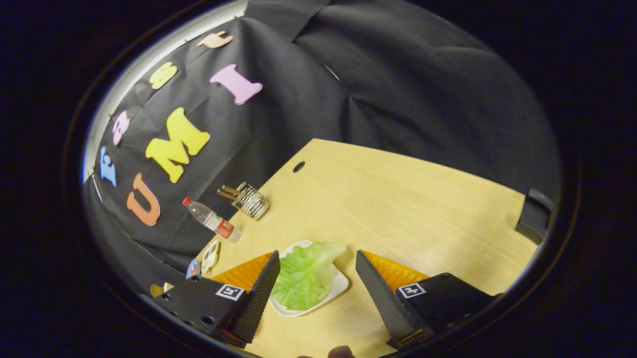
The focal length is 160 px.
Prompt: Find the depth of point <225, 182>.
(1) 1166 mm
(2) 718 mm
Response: 2

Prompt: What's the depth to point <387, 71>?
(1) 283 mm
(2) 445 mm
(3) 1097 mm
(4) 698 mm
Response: 2

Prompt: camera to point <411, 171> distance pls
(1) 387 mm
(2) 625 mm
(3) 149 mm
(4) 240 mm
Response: 4

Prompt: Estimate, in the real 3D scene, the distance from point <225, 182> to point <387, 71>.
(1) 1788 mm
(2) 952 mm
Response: 2

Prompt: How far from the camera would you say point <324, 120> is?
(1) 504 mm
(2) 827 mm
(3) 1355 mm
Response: 2

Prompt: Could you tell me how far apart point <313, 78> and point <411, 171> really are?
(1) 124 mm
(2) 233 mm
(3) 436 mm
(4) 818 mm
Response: 4

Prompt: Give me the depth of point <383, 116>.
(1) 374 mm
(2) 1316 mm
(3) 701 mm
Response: 3

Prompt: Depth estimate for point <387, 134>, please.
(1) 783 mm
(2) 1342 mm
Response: 1

